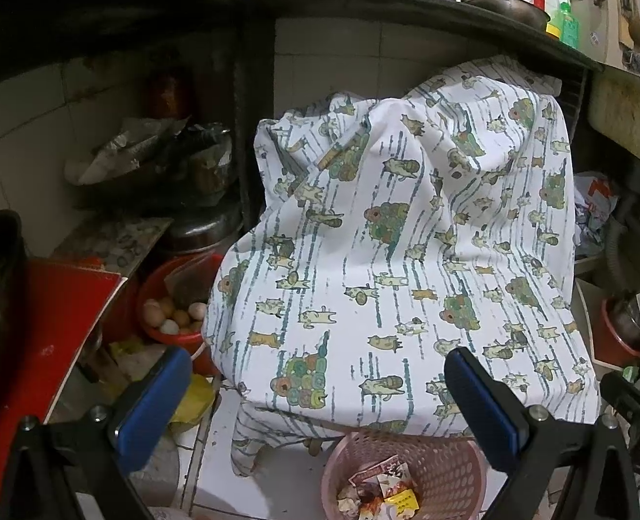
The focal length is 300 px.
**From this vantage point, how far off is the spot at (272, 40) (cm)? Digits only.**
65.5

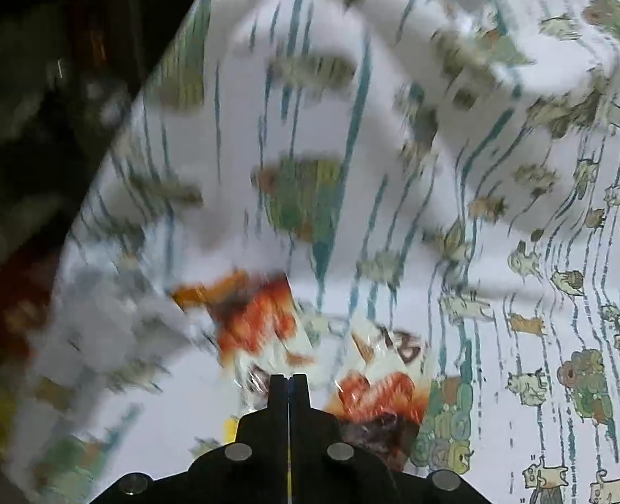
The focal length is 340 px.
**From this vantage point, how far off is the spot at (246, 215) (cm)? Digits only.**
25.8

